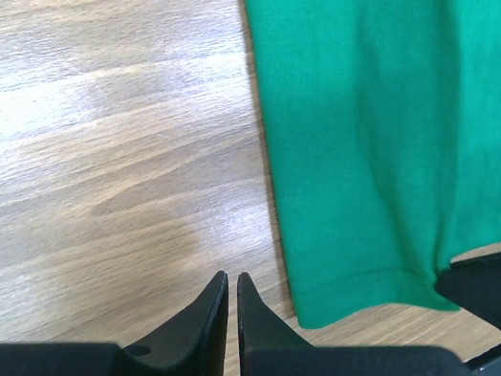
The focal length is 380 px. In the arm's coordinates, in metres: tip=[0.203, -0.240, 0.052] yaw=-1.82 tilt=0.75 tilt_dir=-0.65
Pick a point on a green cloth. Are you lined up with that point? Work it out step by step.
Green cloth: pixel (407, 107)
Spot straight below the gripper: (207, 257)
Error right in the image ≈ 0.110 m
Error up in the image ≈ 0.074 m
Image right, in the arm's axes = (cos(yaw), sin(yaw)) = (cos(-1.82), sin(-1.82)) = (-0.247, -0.969)
Image up, in the arm's axes = (-sin(yaw), cos(yaw)) = (0.969, -0.247)
Move = error right × image right + error up × image up = 0.110 × (-0.247, -0.969) + 0.074 × (0.969, -0.247) = (0.045, -0.125) m
Target = tip + move = (0.203, -0.240) + (0.045, -0.125) = (0.248, -0.365) m
Distance to move = √(0.045² + (-0.125)²) = 0.133 m
Lined up (within 0.02 m)? 0.133 ≥ 0.02, so no
